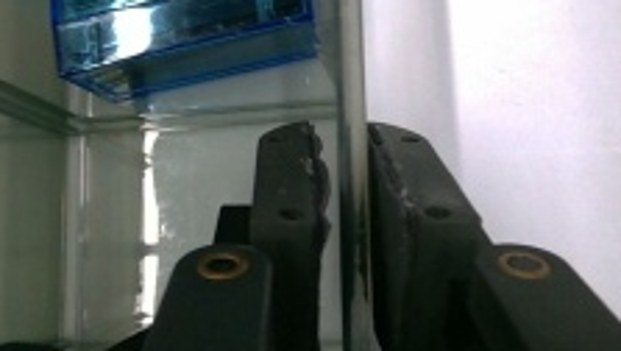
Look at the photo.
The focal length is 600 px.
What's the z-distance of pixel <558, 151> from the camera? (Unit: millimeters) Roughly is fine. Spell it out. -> One hundred twenty millimetres
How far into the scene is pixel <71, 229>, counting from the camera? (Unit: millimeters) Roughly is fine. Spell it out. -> One hundred thirty millimetres
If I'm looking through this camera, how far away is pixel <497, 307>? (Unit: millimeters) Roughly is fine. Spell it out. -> Sixty-seven millimetres
